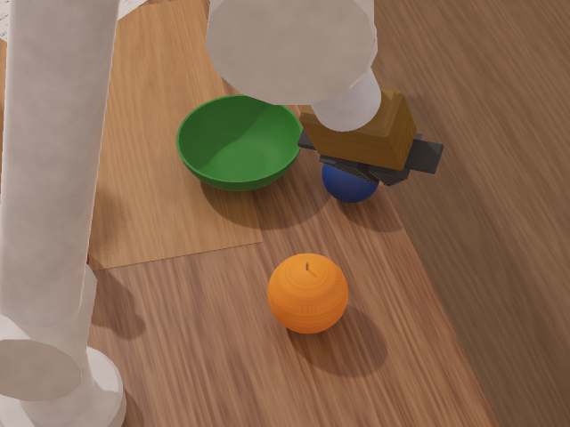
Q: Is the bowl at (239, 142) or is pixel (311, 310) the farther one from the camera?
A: bowl at (239, 142)
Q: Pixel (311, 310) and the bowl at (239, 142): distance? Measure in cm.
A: 31
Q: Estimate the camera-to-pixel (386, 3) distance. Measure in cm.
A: 304
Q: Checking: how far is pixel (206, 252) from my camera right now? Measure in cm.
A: 134
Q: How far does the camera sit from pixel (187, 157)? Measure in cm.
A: 140
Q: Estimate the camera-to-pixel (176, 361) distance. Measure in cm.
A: 124
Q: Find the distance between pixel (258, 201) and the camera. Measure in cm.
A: 139
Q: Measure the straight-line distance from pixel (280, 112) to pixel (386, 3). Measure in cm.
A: 168
